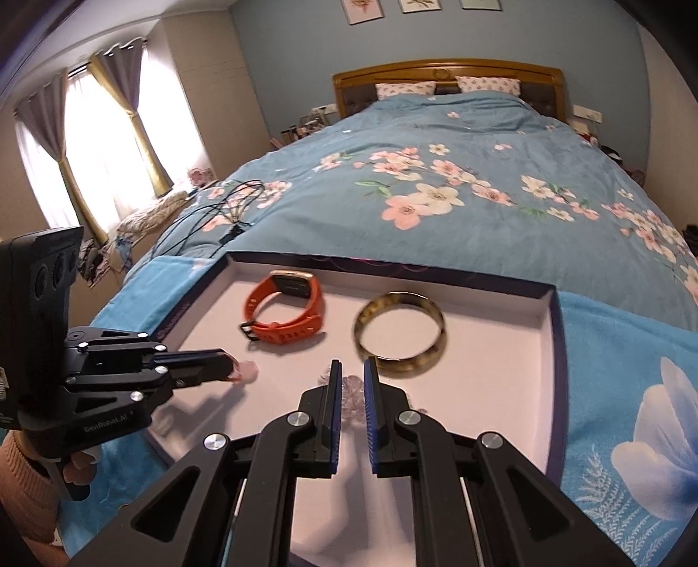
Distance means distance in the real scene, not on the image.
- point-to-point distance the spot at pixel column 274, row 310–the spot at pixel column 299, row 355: 5.6 cm.
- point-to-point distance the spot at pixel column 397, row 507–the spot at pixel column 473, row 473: 6.6 cm.
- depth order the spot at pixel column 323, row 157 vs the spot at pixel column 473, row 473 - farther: The spot at pixel column 323, row 157.
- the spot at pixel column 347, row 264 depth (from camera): 20.3 cm.
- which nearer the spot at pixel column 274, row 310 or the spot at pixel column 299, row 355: The spot at pixel column 299, row 355.
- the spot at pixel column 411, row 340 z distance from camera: 17.1 cm.
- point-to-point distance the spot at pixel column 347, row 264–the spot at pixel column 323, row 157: 74.3 cm.
